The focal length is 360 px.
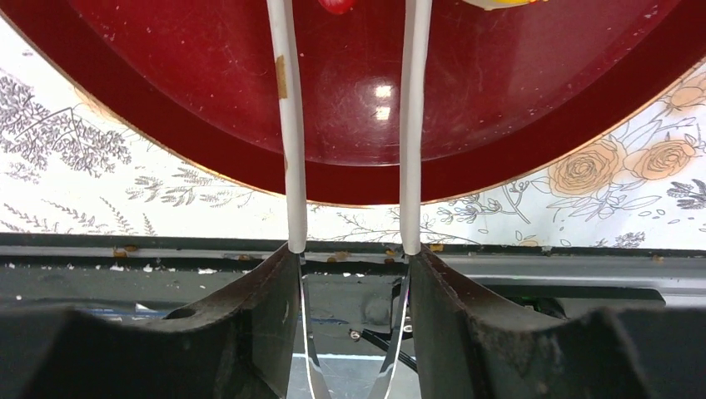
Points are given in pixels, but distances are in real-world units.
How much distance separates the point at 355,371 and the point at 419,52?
32.9 centimetres

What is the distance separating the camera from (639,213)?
22.1 cm

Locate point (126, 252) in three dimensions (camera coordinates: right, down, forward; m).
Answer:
(-0.182, 0.038, 0.282)

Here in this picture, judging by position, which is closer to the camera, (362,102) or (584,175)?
(362,102)

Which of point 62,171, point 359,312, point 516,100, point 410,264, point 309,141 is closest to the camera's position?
point 410,264

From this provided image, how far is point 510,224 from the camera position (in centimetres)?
23.2

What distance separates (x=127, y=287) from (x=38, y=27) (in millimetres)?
216

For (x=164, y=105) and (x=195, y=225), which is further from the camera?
(x=195, y=225)

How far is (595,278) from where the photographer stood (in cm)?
26.1

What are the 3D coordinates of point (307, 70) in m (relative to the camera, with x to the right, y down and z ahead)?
(-0.023, -0.064, 0.172)

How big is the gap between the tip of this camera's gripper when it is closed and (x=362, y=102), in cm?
7.6

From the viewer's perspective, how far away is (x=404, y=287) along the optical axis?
27.2 centimetres

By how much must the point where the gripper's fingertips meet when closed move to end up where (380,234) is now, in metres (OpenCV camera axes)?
(0.017, 0.003, 0.095)

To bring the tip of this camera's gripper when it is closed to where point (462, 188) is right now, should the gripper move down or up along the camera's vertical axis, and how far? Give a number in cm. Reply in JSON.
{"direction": "up", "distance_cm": 2.6}

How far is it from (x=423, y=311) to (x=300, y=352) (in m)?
0.276

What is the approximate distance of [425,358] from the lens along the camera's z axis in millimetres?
106

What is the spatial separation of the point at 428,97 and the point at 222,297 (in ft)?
0.445

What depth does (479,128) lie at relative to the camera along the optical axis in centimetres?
18.7

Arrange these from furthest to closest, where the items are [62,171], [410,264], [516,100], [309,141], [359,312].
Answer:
[359,312], [62,171], [309,141], [516,100], [410,264]

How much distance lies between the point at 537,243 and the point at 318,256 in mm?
153

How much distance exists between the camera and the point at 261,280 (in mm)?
99

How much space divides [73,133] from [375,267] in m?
0.210

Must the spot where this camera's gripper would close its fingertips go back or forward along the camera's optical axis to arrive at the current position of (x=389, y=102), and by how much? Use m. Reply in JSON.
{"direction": "forward", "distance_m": 0.031}

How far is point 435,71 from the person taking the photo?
0.169 meters

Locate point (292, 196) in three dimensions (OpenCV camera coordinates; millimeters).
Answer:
(-24, -3, 136)

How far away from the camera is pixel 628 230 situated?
0.758 ft

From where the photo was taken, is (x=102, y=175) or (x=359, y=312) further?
(x=359, y=312)
